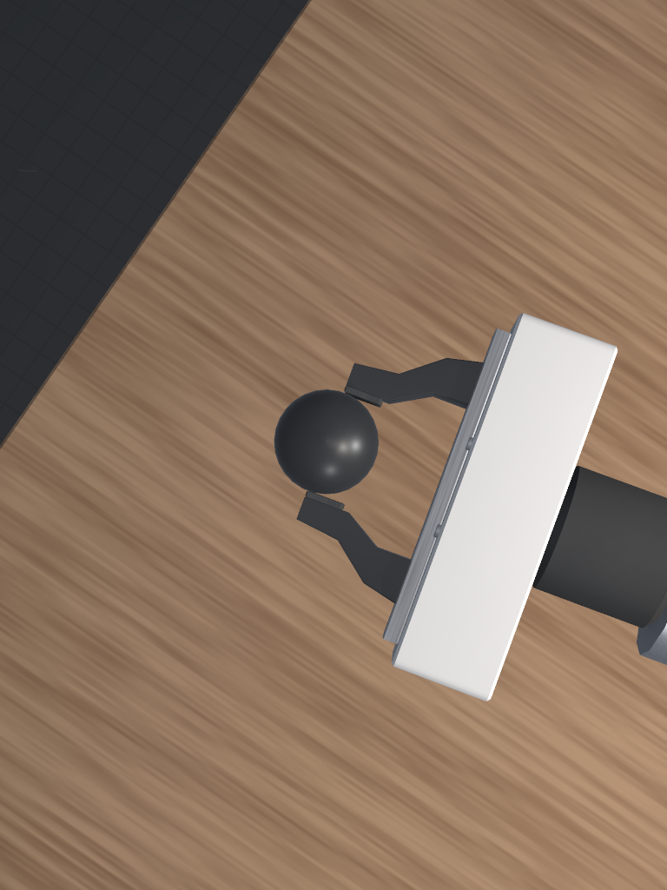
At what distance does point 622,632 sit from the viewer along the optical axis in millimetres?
829

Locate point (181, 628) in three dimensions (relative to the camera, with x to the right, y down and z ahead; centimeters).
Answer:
(-8.9, 10.7, 82.9)

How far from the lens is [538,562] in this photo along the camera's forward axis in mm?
513

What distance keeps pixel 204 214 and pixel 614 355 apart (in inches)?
15.14

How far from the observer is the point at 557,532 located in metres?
0.513

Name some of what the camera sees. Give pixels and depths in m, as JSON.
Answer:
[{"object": "ball", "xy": [326, 441], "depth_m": 0.522}]

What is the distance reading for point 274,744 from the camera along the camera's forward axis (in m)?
0.826

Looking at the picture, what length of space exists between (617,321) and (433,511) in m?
0.348

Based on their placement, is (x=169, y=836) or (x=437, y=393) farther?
(x=169, y=836)

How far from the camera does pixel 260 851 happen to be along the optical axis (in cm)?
82.3

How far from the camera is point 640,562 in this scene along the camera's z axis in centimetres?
51.0

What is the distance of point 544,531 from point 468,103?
40.4 centimetres

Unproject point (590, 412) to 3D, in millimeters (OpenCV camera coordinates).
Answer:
(93, -12, 514)

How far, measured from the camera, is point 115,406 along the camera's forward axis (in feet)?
2.738

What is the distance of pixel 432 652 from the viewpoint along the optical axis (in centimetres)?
51.2

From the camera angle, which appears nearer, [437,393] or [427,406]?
[437,393]

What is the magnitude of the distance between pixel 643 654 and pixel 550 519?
0.215 ft
